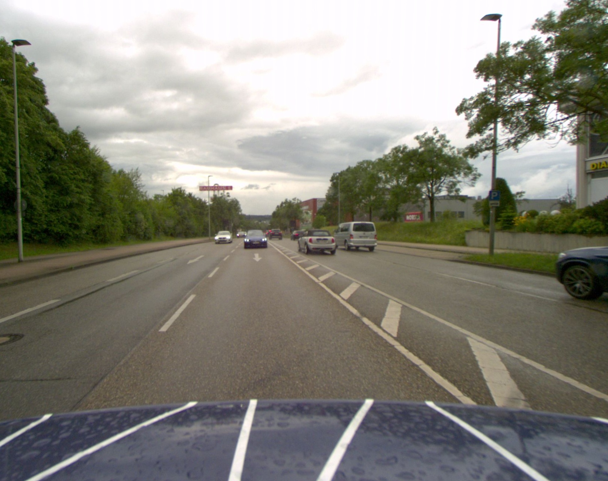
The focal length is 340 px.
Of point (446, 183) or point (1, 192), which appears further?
point (446, 183)

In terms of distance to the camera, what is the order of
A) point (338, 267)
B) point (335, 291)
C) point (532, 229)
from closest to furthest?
1. point (335, 291)
2. point (338, 267)
3. point (532, 229)

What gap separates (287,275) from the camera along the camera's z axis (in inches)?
464

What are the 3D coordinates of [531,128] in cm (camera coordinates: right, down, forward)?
(630, -320, 1068)

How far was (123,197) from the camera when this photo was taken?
3910 centimetres

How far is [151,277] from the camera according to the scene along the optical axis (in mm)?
11734

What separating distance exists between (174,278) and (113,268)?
5238 millimetres

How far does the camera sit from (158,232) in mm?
48265

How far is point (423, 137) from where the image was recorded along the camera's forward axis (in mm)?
40054

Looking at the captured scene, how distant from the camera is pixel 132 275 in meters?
12.3

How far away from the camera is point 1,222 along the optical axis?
697 inches

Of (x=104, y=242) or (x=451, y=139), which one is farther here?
(x=451, y=139)

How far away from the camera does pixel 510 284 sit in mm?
10583

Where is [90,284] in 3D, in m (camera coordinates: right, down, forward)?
(-6.97, 1.44, 10.28)

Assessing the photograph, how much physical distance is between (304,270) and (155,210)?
42310 millimetres

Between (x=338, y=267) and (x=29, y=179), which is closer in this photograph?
(x=338, y=267)

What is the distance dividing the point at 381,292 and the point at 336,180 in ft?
195

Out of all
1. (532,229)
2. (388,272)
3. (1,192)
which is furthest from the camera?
(532,229)

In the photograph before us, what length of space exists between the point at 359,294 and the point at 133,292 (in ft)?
19.6

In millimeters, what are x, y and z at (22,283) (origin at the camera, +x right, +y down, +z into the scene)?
(-9333, 1451, 10131)

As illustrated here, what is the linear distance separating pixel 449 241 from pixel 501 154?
54.7ft

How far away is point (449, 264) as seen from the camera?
53.0 feet

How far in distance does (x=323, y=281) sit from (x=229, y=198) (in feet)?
192
